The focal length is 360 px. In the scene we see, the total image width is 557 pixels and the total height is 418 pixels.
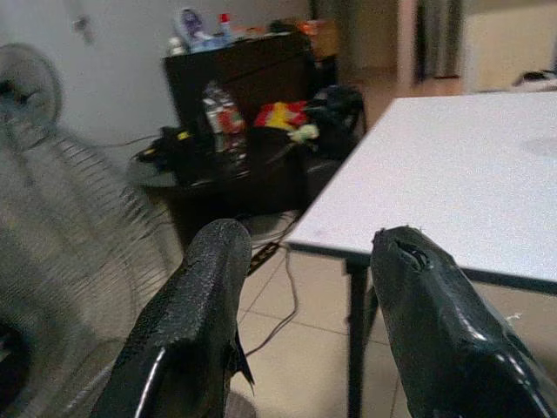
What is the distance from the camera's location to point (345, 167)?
0.571 metres

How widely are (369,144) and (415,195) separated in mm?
208

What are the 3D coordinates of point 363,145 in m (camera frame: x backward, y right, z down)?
(-0.644, 0.151, -0.119)

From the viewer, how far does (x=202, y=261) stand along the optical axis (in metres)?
0.074

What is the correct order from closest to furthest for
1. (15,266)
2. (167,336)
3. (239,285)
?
1. (167,336)
2. (239,285)
3. (15,266)

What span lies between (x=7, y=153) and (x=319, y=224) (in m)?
0.315

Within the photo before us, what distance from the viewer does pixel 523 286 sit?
12.01 inches

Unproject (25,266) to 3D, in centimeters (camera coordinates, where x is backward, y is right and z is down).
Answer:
(-30.6, -22.2, 4.8)

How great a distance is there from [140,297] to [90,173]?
15.0 cm

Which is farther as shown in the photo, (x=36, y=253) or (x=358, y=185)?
(x=358, y=185)

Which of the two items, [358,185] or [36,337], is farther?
[358,185]

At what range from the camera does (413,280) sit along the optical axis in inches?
2.85

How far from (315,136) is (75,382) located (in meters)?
1.200

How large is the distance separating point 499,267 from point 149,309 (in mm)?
344

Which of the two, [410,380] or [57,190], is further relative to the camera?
[57,190]

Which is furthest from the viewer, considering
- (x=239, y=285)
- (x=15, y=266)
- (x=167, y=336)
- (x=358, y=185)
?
(x=358, y=185)

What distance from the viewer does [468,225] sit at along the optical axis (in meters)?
0.388

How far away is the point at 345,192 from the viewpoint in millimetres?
496

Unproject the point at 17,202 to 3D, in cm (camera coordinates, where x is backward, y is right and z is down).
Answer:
(-30.1, -22.5, -0.8)

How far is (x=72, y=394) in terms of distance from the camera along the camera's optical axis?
0.345m

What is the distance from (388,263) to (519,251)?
32.7 cm

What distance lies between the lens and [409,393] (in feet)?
0.239

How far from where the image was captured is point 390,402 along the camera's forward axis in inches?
32.52
